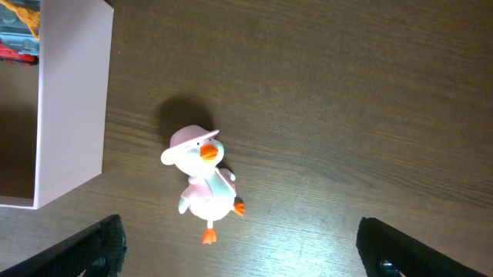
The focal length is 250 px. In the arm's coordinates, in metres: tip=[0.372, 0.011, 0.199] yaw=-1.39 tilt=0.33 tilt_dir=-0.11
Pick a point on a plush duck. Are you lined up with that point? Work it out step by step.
Plush duck: pixel (194, 152)
Going straight down, the gripper lands at: (227, 147)
Error right in the image: about -0.034 m
Error up in the image: about 0.002 m
Image right, in the arm's axes = (cos(yaw), sin(yaw)) = (cos(-1.39), sin(-1.39)) = (0.180, -0.984)
Image up, in the arm's axes = (-sin(yaw), cos(yaw)) = (0.984, 0.180)
Move = error right * image right + error up * image up = -0.034 * (0.180, -0.984) + 0.002 * (0.984, 0.180) = (-0.004, 0.034) m
Target = tip + move = (0.372, 0.011) + (-0.004, 0.034) = (0.368, 0.045) m
Length of the move = sqrt((-0.004)^2 + 0.034^2) = 0.034 m
Lined up (within 0.02 m)? 0.034 >= 0.02, so no
